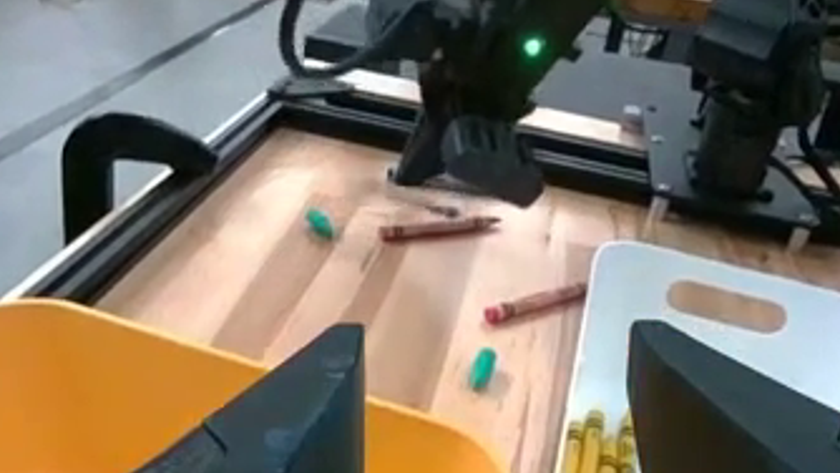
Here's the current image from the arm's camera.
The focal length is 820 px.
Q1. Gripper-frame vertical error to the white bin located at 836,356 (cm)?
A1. Down 13.6 cm.

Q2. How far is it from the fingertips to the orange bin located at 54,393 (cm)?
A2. 24.3 cm.

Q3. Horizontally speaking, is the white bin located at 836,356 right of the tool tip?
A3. Yes.

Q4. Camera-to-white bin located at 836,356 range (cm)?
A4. 38.6 cm.

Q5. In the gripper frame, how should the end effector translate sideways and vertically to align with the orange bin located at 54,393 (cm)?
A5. Left 14.9 cm, then down 10.5 cm.

